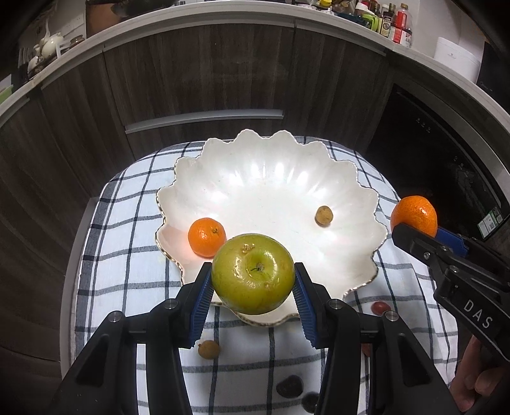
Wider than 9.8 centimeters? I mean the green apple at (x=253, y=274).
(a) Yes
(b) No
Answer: (b)
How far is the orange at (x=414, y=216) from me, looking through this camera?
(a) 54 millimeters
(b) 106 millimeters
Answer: (b)
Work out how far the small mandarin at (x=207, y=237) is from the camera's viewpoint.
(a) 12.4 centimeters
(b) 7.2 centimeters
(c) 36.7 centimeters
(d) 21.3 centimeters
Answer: (d)
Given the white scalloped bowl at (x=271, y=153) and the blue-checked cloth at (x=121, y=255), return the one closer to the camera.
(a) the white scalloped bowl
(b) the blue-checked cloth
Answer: (b)
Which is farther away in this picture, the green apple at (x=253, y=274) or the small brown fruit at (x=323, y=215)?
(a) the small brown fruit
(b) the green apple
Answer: (a)
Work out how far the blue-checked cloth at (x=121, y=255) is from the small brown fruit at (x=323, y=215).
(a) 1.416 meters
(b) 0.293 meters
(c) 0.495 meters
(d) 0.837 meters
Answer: (b)
